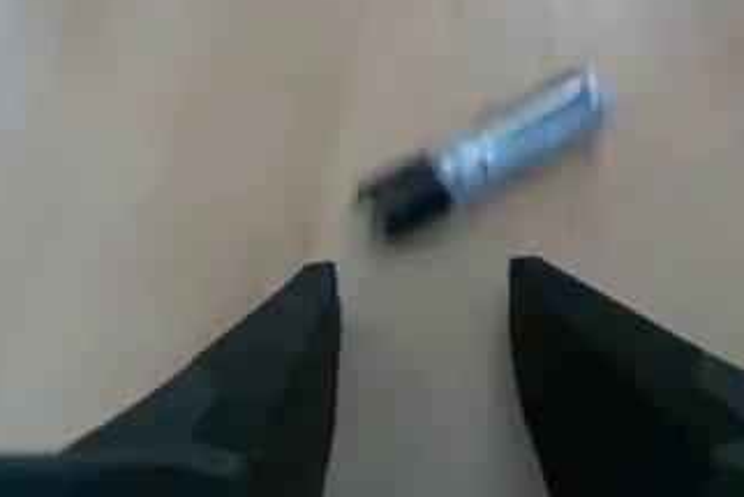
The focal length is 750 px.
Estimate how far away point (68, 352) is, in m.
0.106
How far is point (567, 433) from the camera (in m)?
0.081
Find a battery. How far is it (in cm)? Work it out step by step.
Location: (551, 119)
Opposite edges: (373, 216), (604, 90)
Apparent span = sqrt((604 - 373)^2 + (216 - 90)^2) = 263 px
True span ≈ 4.2 cm
Depth = focal length * true span / apparent span = 750 * 4.2 / 263 = 12.0 cm
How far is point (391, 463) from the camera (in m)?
0.096
